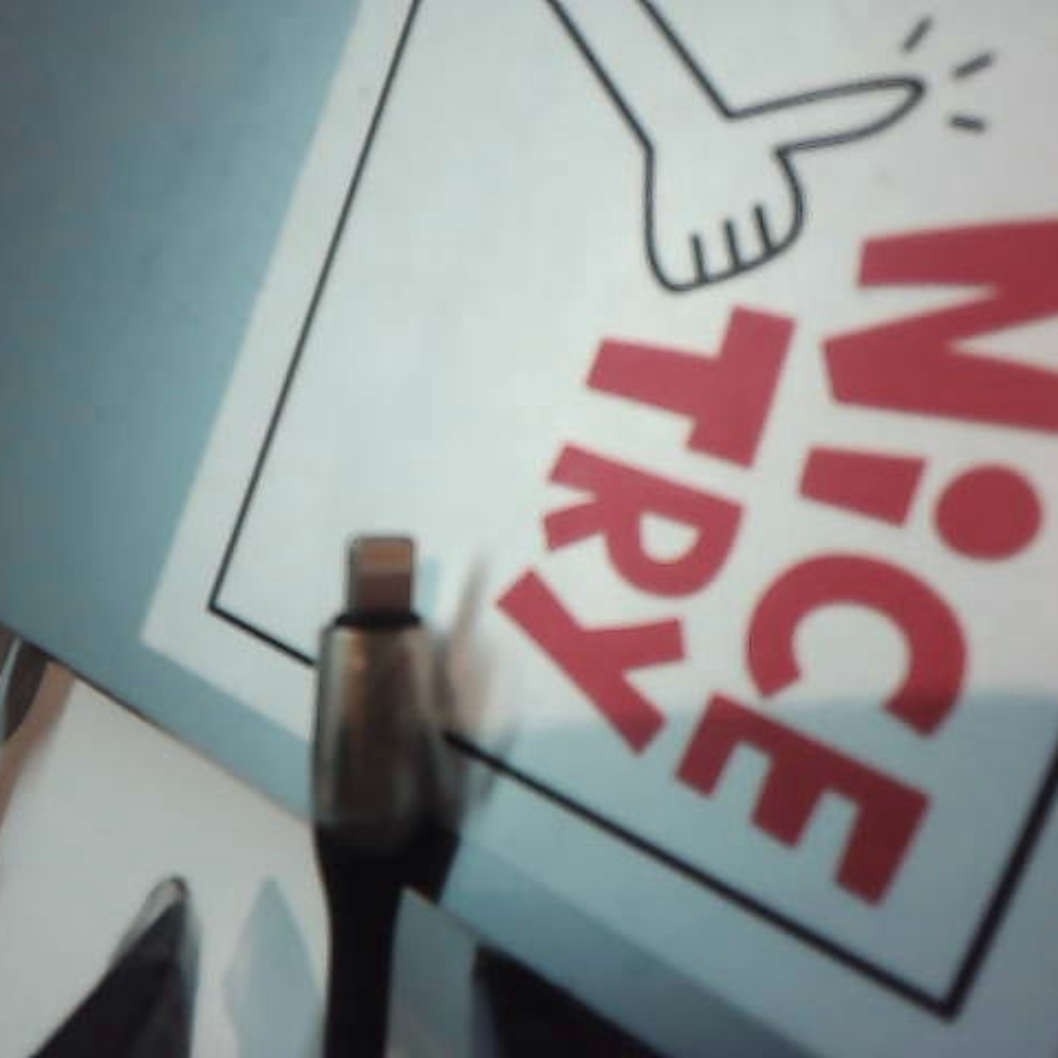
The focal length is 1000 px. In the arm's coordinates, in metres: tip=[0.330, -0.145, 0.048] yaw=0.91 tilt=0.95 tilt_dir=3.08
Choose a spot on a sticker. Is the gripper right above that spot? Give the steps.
Sticker: pixel (763, 419)
Spot straight below the gripper: (435, 915)
Offset right in the picture ≈ 0.043 m
Offset up in the picture ≈ 0.044 m
Picture right, in the arm's axes = (cos(yaw), sin(yaw)) = (cos(0.91), sin(0.91)) = (0.614, 0.790)
Picture up, in the arm's axes = (-sin(yaw), cos(yaw)) = (-0.790, 0.614)
Move = offset right × picture right + offset up × picture up = 0.043 × (0.614, 0.790) + 0.044 × (-0.790, 0.614) = (-0.008, 0.061) m
Target = tip + move = (0.330, -0.145) + (-0.008, 0.061) = (0.322, -0.084) m
Distance to move = √((-0.008)² + 0.061²) = 0.062 m
Lined up (within 0.02 m)? 0.062 ≥ 0.02, so no
